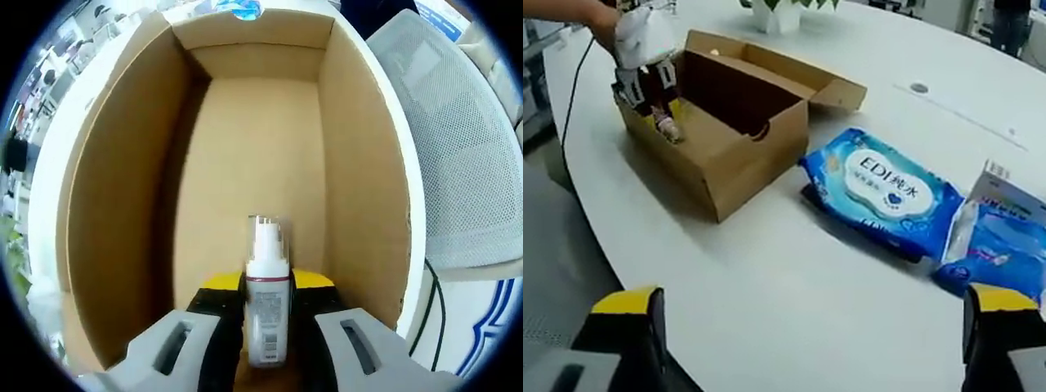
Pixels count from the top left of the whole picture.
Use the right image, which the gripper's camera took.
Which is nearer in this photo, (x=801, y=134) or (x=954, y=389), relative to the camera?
(x=954, y=389)

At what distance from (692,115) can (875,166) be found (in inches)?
12.48

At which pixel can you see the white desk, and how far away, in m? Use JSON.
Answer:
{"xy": [826, 295], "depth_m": 0.269}

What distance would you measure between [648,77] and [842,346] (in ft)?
1.424

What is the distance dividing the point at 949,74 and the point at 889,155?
16.59 inches

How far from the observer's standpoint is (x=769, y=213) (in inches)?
13.26

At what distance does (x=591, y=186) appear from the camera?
37.3cm

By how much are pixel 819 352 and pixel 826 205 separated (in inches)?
5.93

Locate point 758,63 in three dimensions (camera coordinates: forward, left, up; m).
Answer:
(0.554, 0.058, 0.268)

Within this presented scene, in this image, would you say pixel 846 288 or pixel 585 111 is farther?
pixel 585 111

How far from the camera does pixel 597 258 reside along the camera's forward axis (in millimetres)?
320

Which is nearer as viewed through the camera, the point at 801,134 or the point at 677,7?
the point at 801,134

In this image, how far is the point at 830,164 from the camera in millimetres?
328

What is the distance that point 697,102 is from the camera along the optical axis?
0.495 meters

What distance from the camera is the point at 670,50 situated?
319 millimetres

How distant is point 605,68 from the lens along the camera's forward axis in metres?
0.675

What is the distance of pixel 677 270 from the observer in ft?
0.951

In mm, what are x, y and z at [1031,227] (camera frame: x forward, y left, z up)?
(222, -250, -42)
